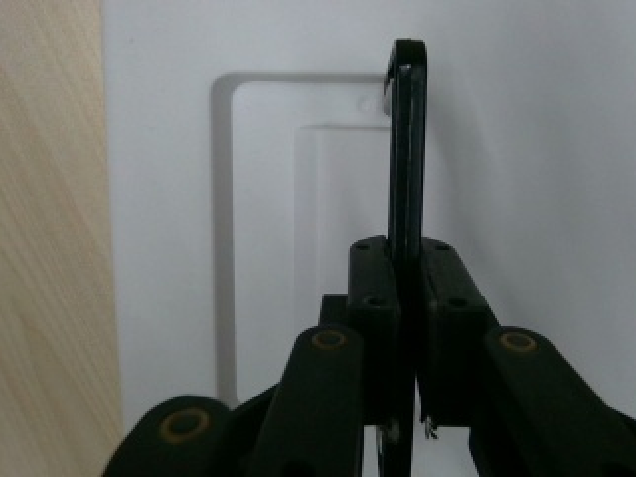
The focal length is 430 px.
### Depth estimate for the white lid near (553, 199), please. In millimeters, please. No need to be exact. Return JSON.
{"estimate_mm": 153}

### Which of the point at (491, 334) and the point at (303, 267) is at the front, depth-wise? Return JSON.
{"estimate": "point at (491, 334)"}

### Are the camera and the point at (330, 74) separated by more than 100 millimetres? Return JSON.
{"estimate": true}

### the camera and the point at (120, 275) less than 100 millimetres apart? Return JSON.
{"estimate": false}

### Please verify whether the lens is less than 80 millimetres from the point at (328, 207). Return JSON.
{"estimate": false}

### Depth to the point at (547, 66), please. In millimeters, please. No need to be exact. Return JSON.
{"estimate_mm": 147}

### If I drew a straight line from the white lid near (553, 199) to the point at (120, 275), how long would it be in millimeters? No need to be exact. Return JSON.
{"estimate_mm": 164}

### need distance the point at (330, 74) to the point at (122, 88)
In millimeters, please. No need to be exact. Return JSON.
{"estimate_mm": 75}

